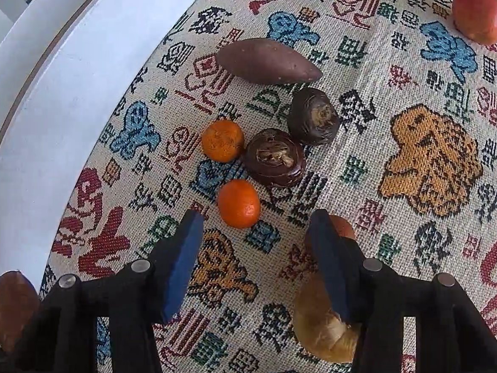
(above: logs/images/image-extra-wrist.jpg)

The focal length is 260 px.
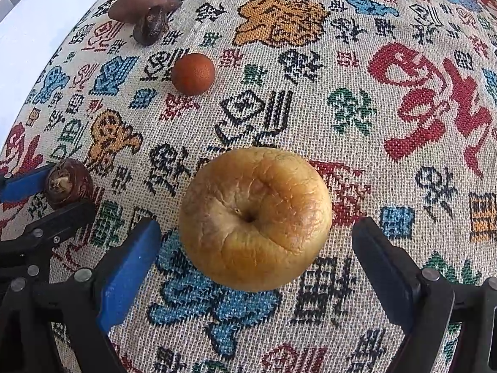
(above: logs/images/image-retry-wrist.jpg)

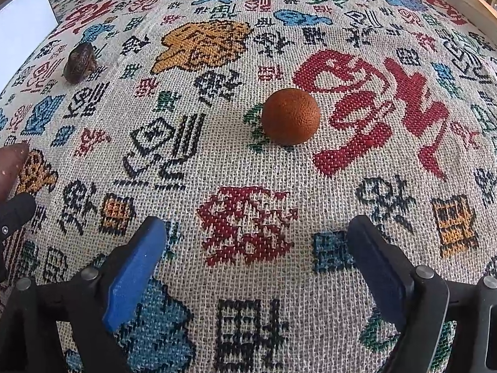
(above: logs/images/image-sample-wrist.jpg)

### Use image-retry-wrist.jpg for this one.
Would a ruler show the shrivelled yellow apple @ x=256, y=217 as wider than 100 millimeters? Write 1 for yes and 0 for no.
0

